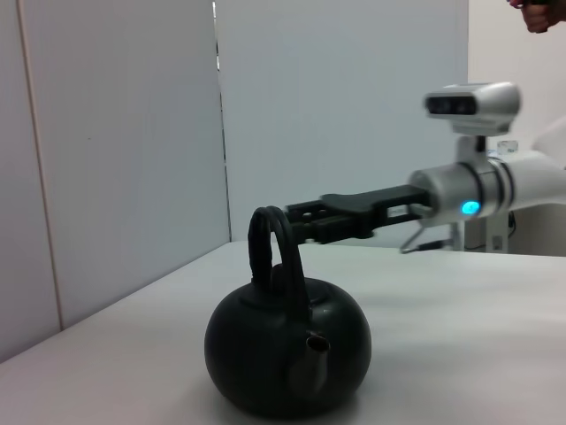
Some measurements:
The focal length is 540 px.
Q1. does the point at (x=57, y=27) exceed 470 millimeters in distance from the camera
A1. Yes

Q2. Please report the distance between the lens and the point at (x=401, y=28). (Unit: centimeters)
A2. It's about 80.8 centimeters away.

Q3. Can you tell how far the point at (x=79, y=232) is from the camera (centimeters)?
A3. The depth is 63.6 centimeters.

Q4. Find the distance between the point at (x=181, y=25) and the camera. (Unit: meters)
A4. About 0.820 meters from the camera.

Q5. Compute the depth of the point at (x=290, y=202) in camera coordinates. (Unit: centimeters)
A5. That's 93.0 centimeters.

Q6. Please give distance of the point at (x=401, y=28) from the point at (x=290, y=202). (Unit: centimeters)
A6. My estimate is 32.6 centimeters.

